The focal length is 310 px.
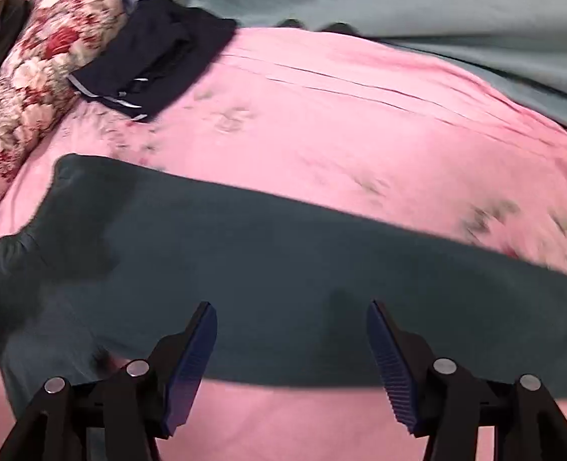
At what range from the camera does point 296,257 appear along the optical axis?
0.791ft

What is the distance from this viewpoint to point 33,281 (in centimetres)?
25.2

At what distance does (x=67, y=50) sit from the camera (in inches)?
14.39

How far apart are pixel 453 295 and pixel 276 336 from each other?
5.41 inches

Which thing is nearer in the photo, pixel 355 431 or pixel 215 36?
pixel 355 431

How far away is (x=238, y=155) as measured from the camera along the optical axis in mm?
304

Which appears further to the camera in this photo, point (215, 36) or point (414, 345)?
point (215, 36)

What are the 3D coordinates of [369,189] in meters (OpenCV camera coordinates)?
(0.075, -0.036, 0.260)

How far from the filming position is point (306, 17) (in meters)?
0.35

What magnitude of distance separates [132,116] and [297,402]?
0.39 metres

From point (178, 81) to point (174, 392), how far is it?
39.5cm

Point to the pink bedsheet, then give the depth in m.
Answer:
(348, 111), 0.302 m

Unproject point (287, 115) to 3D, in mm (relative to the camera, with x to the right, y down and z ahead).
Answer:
(3, -124, 316)

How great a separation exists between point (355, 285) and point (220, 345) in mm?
111

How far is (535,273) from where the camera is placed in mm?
197

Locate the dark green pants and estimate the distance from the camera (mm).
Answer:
(308, 283), 229 mm

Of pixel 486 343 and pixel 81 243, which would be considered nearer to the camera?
pixel 486 343

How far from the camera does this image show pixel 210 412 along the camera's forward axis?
0.20 metres

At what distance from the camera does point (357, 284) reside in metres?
0.22
